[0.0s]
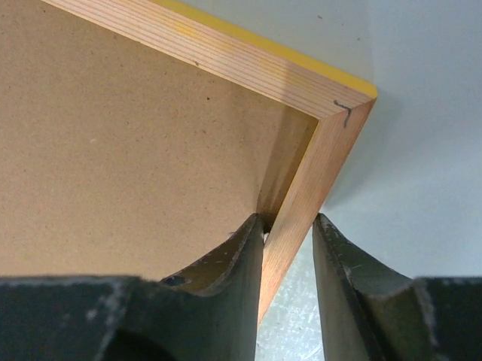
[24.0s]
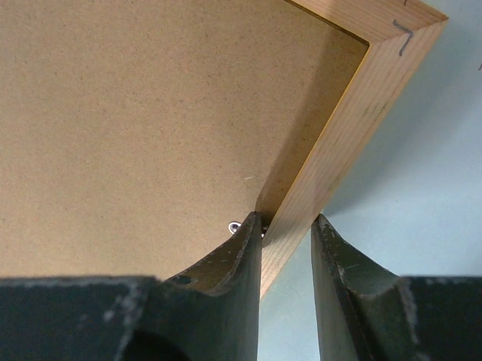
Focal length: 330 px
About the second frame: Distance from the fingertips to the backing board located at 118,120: 3.6 in.
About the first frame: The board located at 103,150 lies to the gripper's left.
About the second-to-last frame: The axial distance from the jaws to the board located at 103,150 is 1.1 in.
